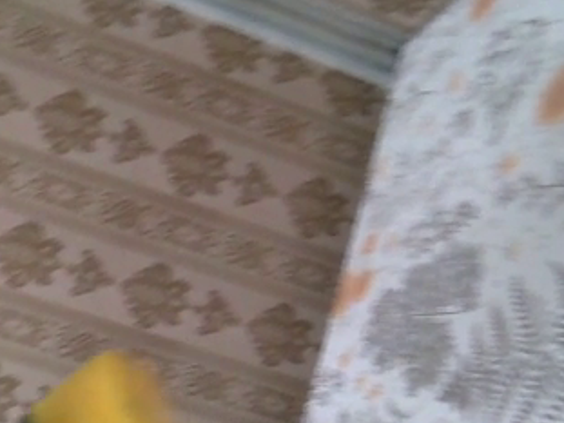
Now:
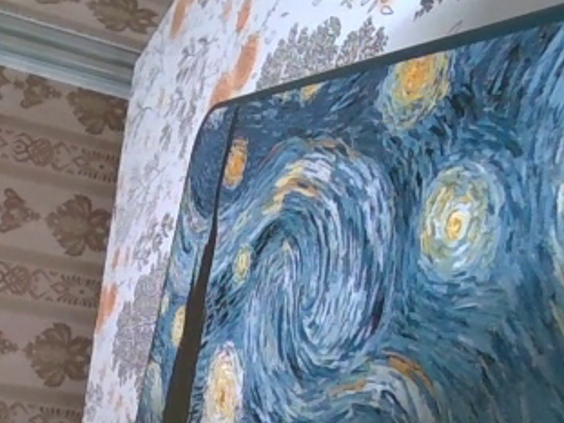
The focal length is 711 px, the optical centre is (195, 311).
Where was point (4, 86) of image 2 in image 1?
[260, 59]
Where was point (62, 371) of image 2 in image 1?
[281, 351]
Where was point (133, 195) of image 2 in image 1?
[402, 180]
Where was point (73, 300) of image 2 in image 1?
[301, 282]
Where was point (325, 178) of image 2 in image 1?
out of view
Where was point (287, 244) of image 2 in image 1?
out of view
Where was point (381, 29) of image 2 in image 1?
out of view
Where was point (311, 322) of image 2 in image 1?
out of view
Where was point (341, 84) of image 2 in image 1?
out of view
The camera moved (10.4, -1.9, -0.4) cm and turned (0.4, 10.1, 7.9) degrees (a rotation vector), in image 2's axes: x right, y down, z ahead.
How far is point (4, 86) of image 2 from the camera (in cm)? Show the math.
Match in image 1: (260, 59)
Lens distortion: small
Corrected for the turn = (260, 59) rotated by (-0.4, -10.1, -7.9) degrees = (100, 66)
Parallax in x = 100 − 4 = 96 px
Pixels from centre = 100 − 195 = -95 px
Depth = (focal length × move right − pixels from centre × move ahead) ÷ parallax = (711 × 10.4 − (-95) × (-0.4)) ÷ 96 = (7394.4 − 38) ÷ 96 = 7356.4 ÷ 96 = 76.6 cm
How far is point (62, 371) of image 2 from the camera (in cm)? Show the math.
Match in image 1: (281, 351)
Lens distortion: small
Corrected for the turn = (281, 351) rotated by (-0.4, -10.1, -7.9) degrees = (161, 352)
Parallax in x = 161 − 62 = 99 px
Pixels from centre = 161 − 195 = -34 px
Depth = (focal length × move right − pixels from centre × move ahead) ÷ parallax = (711 × 10.4 − (-34) × (-0.4)) ÷ 99 = (7394.4 − 13.6) ÷ 99 = 7380.8 ÷ 99 = 74.6 cm
